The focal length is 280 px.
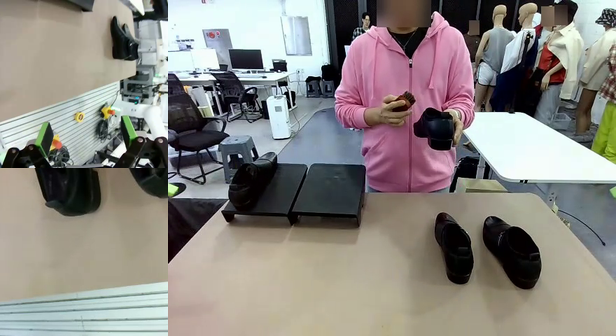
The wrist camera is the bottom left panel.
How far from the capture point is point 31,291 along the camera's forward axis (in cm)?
65.5

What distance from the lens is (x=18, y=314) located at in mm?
925

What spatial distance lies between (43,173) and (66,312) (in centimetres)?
44.4

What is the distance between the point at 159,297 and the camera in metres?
0.607

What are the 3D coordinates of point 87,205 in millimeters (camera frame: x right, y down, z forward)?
(6, -81, 480)

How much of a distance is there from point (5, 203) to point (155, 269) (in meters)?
0.405

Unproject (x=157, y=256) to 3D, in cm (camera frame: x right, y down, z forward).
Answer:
(12.2, 0.7, 45.7)

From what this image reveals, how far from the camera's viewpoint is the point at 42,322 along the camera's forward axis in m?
0.855

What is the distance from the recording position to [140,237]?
47.2 centimetres

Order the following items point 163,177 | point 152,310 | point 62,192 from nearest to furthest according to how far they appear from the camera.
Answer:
1. point 163,177
2. point 62,192
3. point 152,310

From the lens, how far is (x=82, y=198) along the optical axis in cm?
46.7

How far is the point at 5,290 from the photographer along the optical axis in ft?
2.352

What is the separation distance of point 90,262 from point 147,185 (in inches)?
8.85

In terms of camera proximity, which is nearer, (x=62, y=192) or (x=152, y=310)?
(x=62, y=192)

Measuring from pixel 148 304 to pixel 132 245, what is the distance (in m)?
0.206

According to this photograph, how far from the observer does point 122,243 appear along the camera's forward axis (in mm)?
495

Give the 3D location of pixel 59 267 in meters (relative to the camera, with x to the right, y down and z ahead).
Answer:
(-0.053, 0.033, 0.592)

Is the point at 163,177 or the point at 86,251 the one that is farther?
the point at 86,251

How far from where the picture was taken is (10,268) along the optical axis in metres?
0.692

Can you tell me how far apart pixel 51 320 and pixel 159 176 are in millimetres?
606

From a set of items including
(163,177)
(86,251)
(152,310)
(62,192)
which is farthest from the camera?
(152,310)

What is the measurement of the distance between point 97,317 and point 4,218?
1.154 feet
